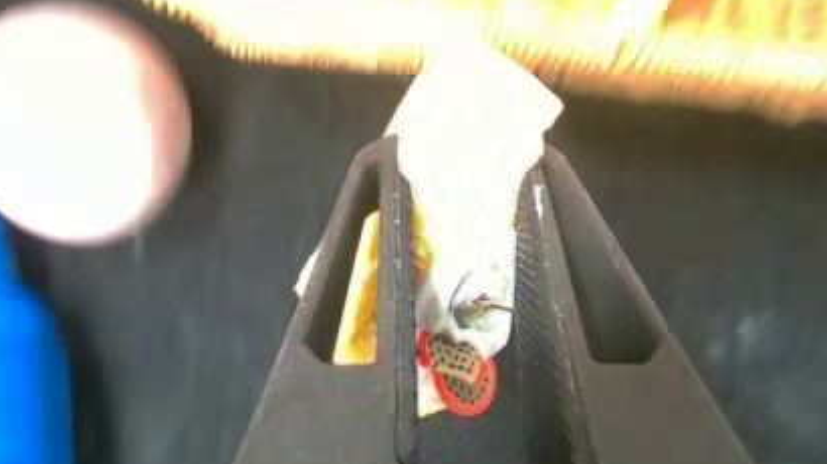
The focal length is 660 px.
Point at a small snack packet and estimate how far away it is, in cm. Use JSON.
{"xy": [458, 170], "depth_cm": 11.4}
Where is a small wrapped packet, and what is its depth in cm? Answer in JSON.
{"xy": [458, 220], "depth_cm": 11.6}
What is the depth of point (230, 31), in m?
0.231
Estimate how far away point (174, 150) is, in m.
0.206
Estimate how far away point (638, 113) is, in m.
0.234
